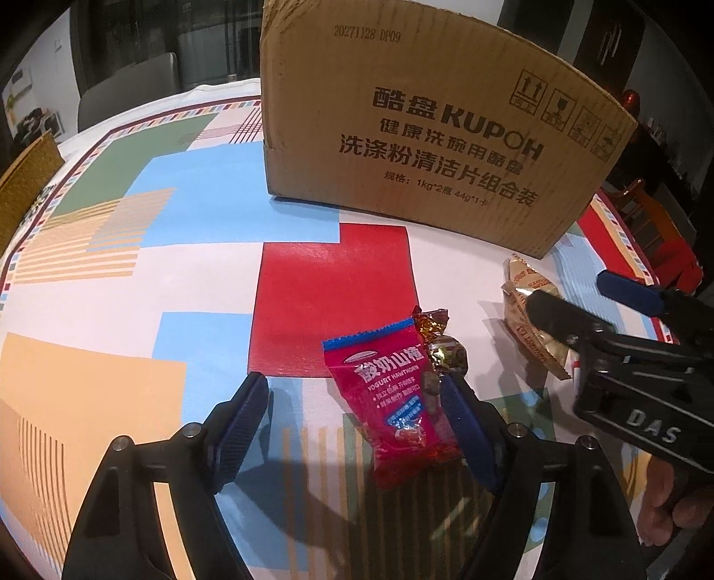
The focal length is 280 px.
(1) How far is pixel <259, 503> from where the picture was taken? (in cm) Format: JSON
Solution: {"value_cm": 9.8}
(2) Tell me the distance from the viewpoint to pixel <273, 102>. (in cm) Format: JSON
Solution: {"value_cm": 12.4}
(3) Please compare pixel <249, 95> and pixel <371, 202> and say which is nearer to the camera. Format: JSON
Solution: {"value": "pixel <371, 202>"}
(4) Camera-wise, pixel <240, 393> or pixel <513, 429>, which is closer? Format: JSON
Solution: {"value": "pixel <513, 429>"}
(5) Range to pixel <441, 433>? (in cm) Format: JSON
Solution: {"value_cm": 10.0}
